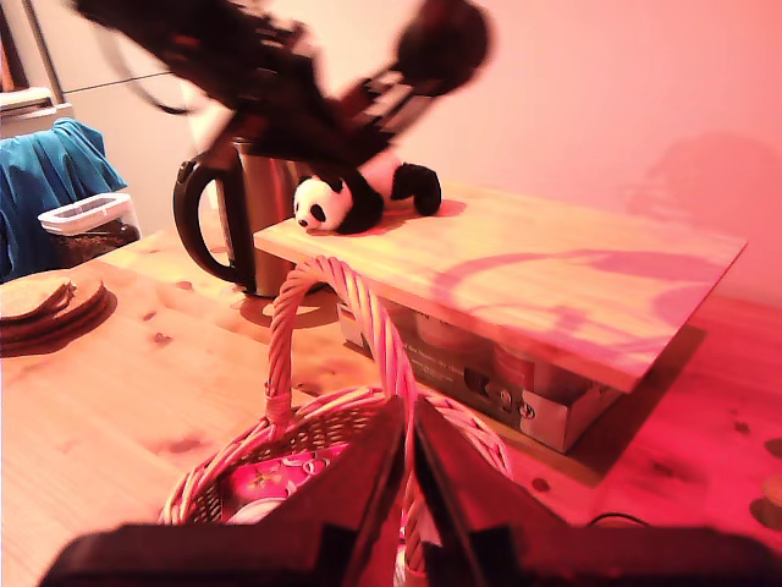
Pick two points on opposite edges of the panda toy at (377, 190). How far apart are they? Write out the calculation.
Real span ≈ 17.9 cm
Edges: (295, 211), (436, 176)
Span in the image = √((436 - 295)² + (211 - 176)²) = 145 px
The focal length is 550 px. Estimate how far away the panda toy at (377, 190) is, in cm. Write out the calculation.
Distance = focal length × real span / span in the image = 550 × 17.9 / 145 = 67.9 cm
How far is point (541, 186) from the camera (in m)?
0.84
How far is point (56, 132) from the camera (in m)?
1.22
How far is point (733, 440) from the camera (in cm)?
51.9
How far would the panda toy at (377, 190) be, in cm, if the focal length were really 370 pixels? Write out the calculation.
Distance = focal length × real span / span in the image = 370 × 17.9 / 145 = 45.7 cm
